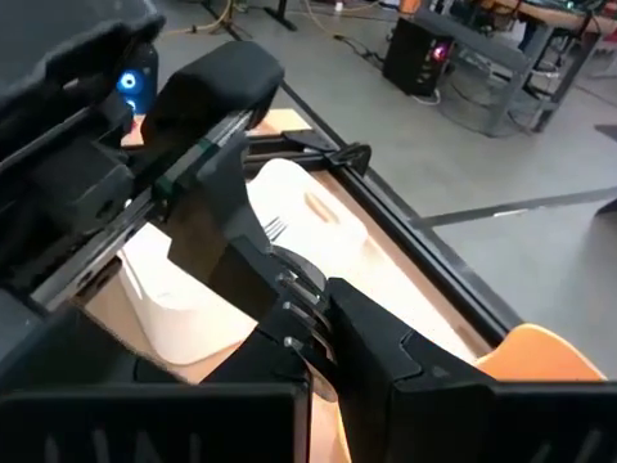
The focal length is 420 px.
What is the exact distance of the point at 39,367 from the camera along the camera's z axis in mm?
86

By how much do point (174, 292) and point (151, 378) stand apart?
0.181 m

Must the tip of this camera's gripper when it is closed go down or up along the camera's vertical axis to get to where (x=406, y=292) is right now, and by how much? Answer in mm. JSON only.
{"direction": "down", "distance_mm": 44}

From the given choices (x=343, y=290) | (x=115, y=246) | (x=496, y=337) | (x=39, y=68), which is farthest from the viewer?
(x=496, y=337)

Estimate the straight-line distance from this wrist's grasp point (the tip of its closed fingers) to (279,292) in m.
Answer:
0.024

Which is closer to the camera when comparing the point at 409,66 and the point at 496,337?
the point at 496,337

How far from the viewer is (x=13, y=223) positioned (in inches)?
3.92

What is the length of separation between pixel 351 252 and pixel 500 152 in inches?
115.26

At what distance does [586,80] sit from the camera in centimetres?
477.9

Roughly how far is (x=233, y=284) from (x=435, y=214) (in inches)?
84.34

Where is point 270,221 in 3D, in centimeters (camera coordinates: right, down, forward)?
(-4.0, -1.0, 44.0)

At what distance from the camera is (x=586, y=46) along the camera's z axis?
301.4 cm

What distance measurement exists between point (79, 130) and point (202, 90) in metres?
0.040

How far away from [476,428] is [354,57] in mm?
4216

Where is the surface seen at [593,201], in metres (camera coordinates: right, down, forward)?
(1.742, -0.186, 2.636)

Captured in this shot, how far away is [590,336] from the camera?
1725 mm

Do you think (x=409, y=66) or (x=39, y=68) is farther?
(x=409, y=66)

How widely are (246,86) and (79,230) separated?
6.9 cm

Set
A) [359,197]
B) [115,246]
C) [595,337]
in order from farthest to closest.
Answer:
[595,337], [359,197], [115,246]

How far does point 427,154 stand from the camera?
2.680 m

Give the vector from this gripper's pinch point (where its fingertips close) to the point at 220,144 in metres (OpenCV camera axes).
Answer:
(-0.034, -0.046, 0.025)

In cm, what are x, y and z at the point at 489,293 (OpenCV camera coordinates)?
(75.4, 26.1, 179.1)

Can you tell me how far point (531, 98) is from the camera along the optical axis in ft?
11.014

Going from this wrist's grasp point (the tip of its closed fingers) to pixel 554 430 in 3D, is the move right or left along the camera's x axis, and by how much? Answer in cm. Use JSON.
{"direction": "right", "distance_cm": 1.6}

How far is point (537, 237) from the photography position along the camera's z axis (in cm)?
220.9

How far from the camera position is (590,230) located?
235.7cm
